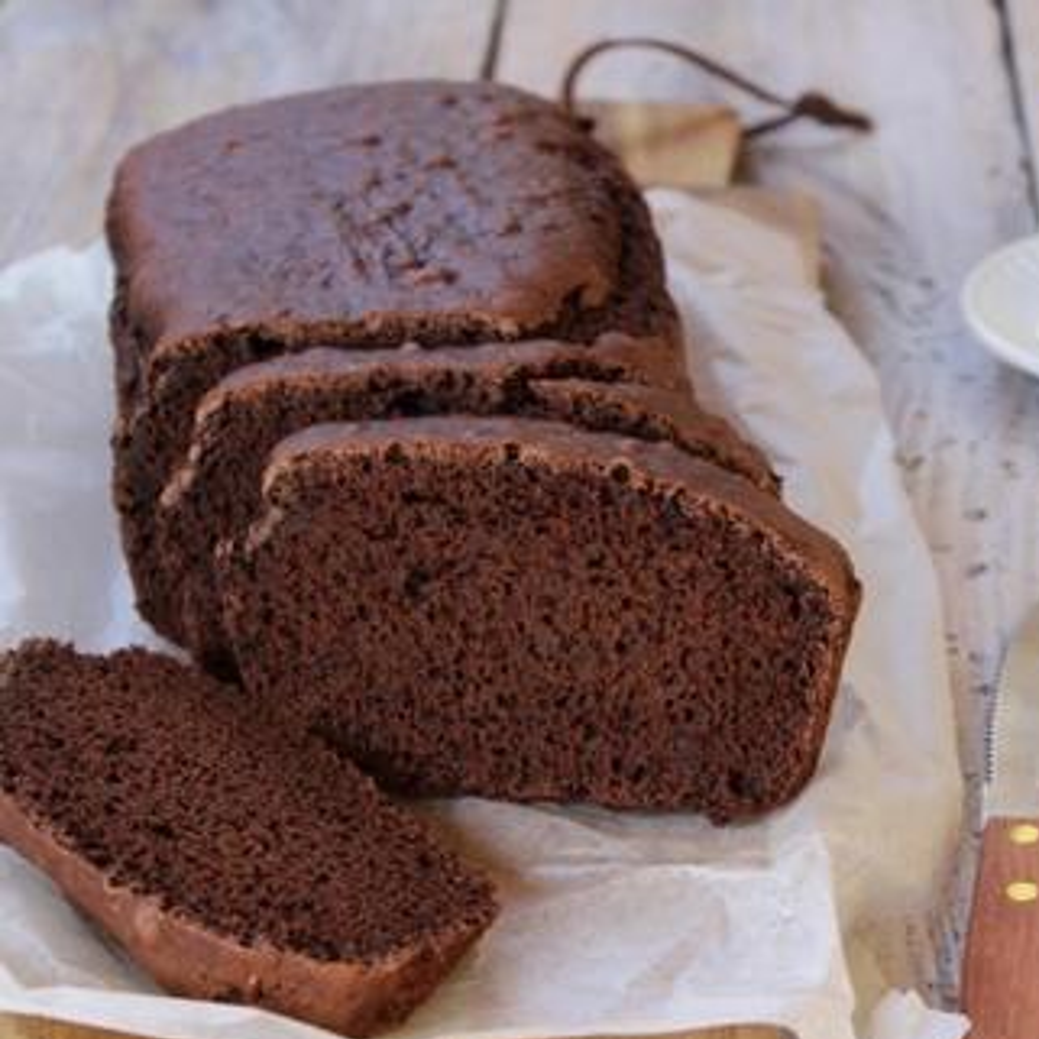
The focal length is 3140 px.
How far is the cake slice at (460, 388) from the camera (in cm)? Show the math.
Opposite edges: (144, 612), (725, 418)
True size ~ 13.5 cm
Size in the image = sqrt((725 - 144)**2 + (612 - 418)**2) = 613 px
Depth = focal length * true size / size in the image = 3140 * 13.5 / 613 = 69.2 cm
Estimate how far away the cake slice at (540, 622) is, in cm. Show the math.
Opposite edges: (219, 581), (852, 637)
True size ~ 13.8 cm
Size in the image = sqrt((852 - 219)**2 + (637 - 581)**2) = 635 px
Depth = focal length * true size / size in the image = 3140 * 13.8 / 635 = 68.2 cm
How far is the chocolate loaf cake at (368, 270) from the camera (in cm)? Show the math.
Opposite edges: (113, 499), (641, 197)
True size ~ 14.9 cm
Size in the image = sqrt((641 - 113)**2 + (499 - 197)**2) = 608 px
Depth = focal length * true size / size in the image = 3140 * 14.9 / 608 = 77.0 cm
